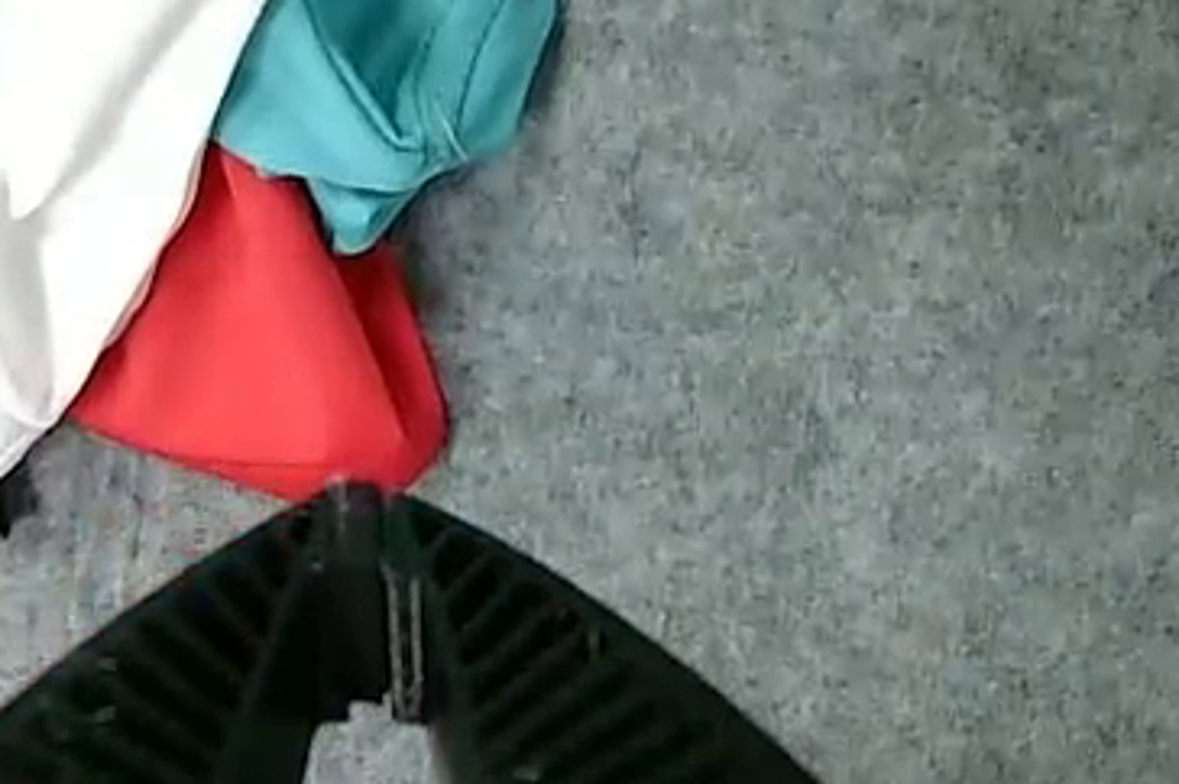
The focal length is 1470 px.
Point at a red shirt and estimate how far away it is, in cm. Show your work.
Position in the image: (270, 351)
Opposite edges: (227, 481), (348, 255)
Size in the image = √((348 − 227)² + (481 − 255)²) = 256 px
Real size ≈ 4.5 cm
Depth = focal length × real size / size in the image = 1470 × 4.5 / 256 = 25.8 cm
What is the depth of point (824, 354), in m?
0.27
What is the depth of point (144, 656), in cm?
10.7
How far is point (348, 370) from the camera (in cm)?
25.0
